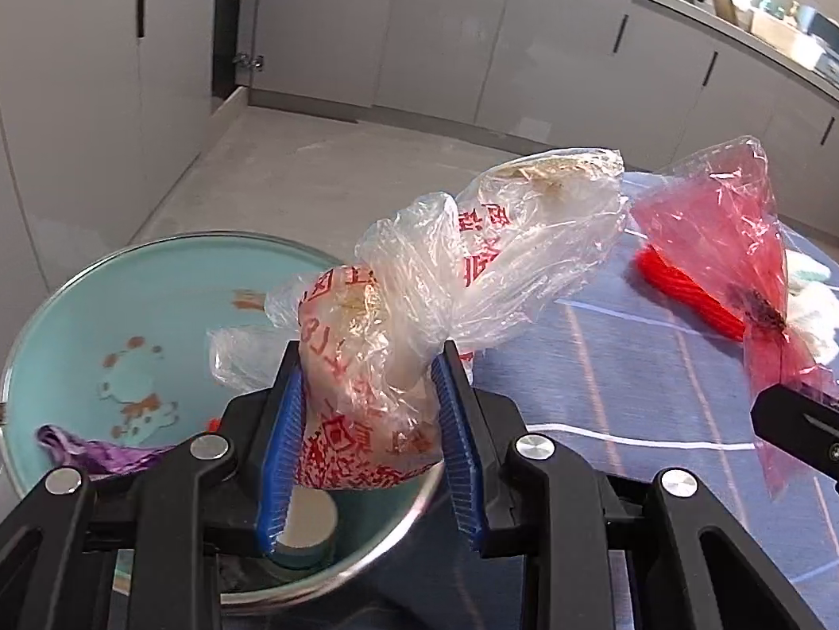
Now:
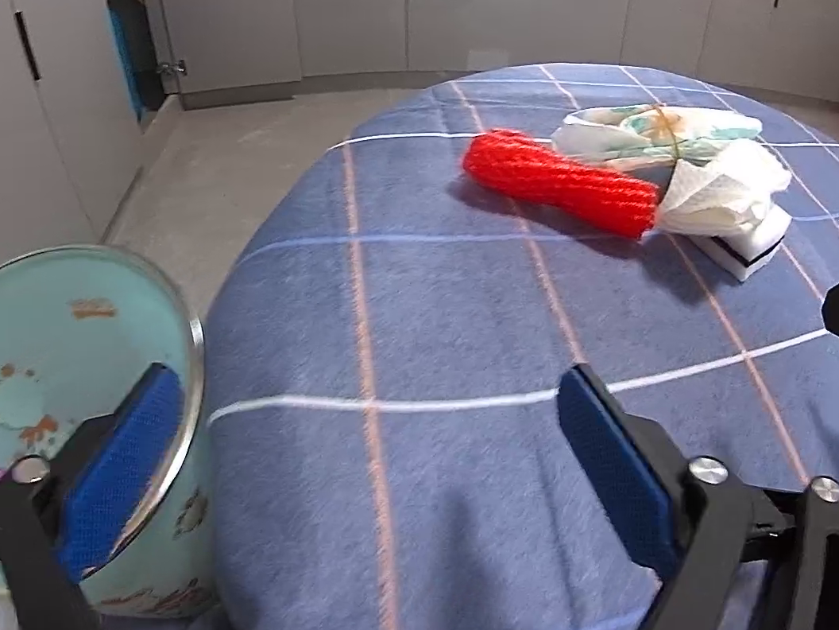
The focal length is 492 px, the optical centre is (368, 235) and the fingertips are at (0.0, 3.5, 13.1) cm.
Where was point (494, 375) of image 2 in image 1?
[667, 427]
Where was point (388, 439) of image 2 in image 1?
[622, 462]
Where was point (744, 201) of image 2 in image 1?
[822, 331]
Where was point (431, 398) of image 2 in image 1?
[637, 437]
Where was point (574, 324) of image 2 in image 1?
[707, 399]
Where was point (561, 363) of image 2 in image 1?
[703, 425]
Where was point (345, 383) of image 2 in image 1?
[588, 419]
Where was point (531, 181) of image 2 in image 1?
[686, 284]
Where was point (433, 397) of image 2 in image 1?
[638, 436]
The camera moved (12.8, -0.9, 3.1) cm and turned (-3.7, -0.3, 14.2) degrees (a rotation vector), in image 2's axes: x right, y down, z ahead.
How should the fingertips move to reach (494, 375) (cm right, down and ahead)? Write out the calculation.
In image 1: (667, 427)
Lens distortion: too large to triangulate
Depth ≈ 18.1 cm
Right of the camera ≈ 4.9 cm
Down from the camera ≈ 5.4 cm
Offset = (right, down, depth) - fingertips = (4.9, 5.4, 18.1) - (0.0, 3.5, 13.1) = (4.9, 1.9, 5.0) cm
Between the fingers? no
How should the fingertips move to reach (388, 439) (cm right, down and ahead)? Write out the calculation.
In image 1: (622, 462)
Lens distortion: too large to triangulate
Depth ≈ 15.6 cm
Right of the camera ≈ 0.7 cm
Down from the camera ≈ 6.9 cm
Offset = (right, down, depth) - fingertips = (0.7, 6.9, 15.6) - (0.0, 3.5, 13.1) = (0.7, 3.4, 2.5) cm
Between the fingers? no
